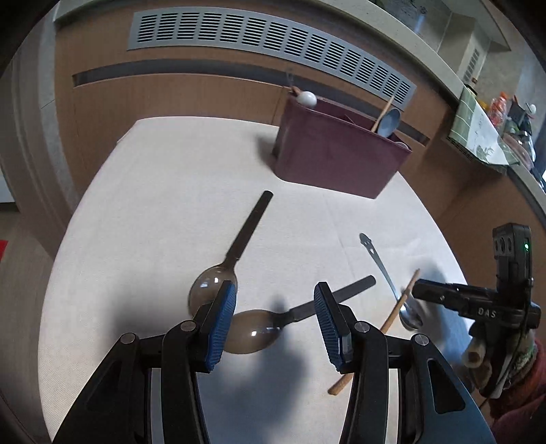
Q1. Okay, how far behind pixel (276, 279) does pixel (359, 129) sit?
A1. about 1.4 in

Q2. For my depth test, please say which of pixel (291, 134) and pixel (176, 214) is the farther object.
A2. pixel (291, 134)

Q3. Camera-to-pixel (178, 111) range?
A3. about 12.6 in

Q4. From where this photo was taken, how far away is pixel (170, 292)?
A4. about 5.7 in

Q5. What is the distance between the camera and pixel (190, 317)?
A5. about 5.4 in

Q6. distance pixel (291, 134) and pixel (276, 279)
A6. about 6.4 in

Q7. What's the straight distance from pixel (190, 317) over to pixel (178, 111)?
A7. about 14.2 in

